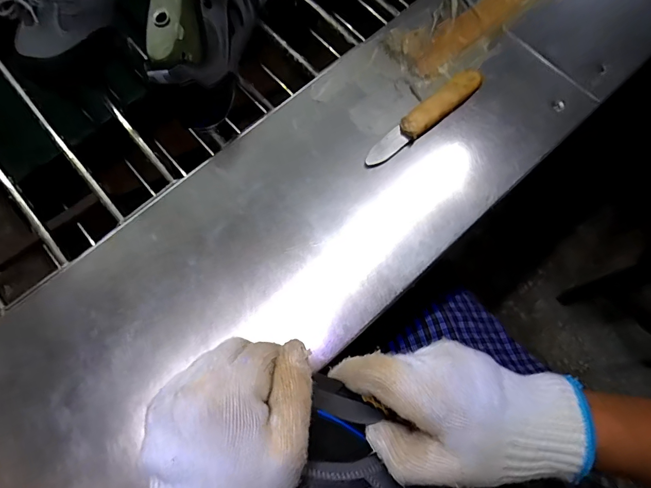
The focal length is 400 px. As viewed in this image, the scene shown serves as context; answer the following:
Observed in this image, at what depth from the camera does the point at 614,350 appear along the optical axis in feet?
3.394

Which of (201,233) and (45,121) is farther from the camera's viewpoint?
(45,121)

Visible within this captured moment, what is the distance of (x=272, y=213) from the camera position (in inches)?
15.69

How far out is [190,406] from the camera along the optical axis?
0.752 ft

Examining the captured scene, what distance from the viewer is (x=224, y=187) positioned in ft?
1.347

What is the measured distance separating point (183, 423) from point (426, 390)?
145 millimetres

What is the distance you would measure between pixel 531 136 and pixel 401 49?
0.569 feet

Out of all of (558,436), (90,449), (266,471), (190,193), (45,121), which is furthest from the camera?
(45,121)

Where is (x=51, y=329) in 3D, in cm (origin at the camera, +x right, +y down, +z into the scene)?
(-25.2, 7.9, 37.3)

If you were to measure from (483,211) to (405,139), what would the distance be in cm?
10.9

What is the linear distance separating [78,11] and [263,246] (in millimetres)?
346

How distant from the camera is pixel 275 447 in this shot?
22.6 cm

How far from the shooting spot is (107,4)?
18.92 inches

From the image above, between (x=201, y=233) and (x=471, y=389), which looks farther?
(x=201, y=233)

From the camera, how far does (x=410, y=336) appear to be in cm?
51.2

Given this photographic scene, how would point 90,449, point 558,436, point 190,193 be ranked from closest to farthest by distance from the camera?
point 558,436, point 90,449, point 190,193

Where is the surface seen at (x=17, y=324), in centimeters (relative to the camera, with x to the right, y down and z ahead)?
(-28.3, 7.4, 37.4)

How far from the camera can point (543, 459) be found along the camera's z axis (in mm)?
241

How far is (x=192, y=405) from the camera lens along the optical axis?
22.9 cm

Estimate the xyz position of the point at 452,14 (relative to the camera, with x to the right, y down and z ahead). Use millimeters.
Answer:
(148, -265, 453)

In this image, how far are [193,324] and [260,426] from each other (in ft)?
0.556

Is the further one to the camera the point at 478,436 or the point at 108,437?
the point at 108,437

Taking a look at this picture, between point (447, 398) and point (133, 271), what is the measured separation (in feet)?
1.005
